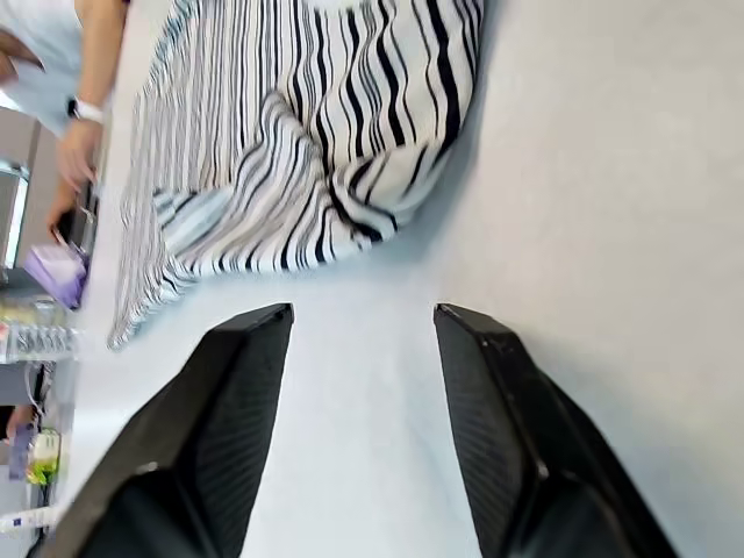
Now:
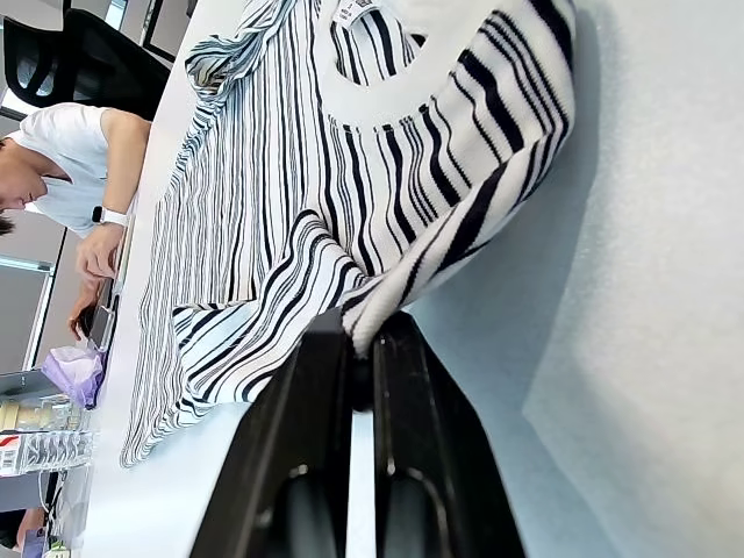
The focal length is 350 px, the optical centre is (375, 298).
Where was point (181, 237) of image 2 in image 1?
[161, 131]
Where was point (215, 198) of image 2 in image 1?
[194, 88]
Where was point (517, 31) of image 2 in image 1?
out of view
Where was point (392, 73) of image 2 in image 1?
out of view
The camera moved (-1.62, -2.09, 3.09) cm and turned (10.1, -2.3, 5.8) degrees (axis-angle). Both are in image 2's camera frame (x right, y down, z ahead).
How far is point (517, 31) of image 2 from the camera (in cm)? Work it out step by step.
Match in image 1: out of view, so can't triangulate
Depth: about 8.6 cm
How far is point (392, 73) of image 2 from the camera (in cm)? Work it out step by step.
Match in image 1: out of view, so can't triangulate
Depth: about 14.4 cm
